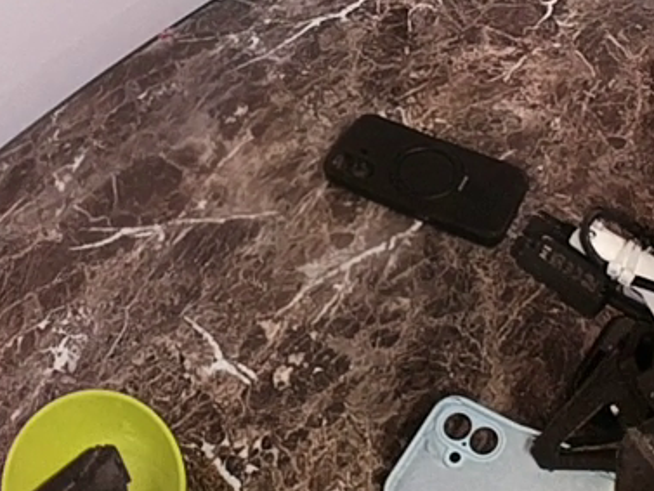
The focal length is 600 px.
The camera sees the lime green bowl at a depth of 30.4 centimetres.
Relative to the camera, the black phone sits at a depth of 44.4 centimetres.
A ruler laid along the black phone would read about 15.2 centimetres.
